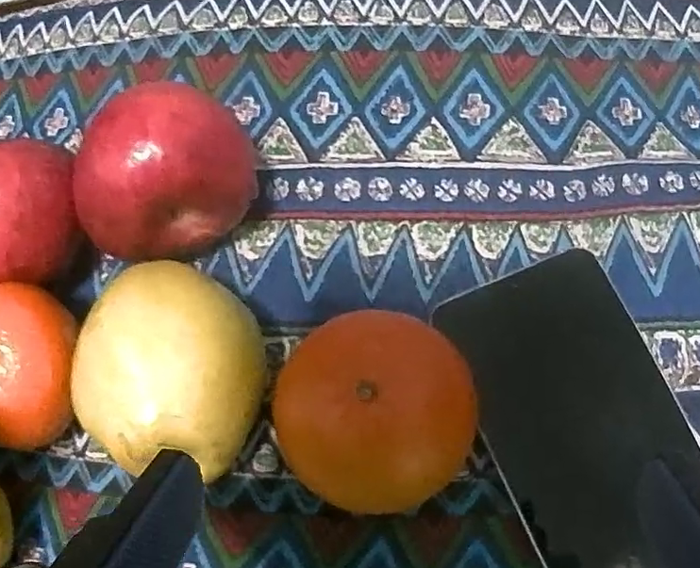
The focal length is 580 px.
If you measured straight from the point at (7, 478) to the patterned bench at (542, 146) with a ruler, what would you get? Round it.

28 cm

If you measured straight from the point at (502, 553) to the point at (247, 233) with a ruler, what would you get? Round it.

17 cm

If you measured straight from the point at (351, 29) to the point at (692, 137) with a ruler, what would you get? Round it.

17 cm

If you measured straight from the point at (215, 252) to the point at (515, 544) with a ruler, what would you get? Round it.

17 cm

what is distance of the patterned bench at (542, 146) to the camera
Round it.

25 cm

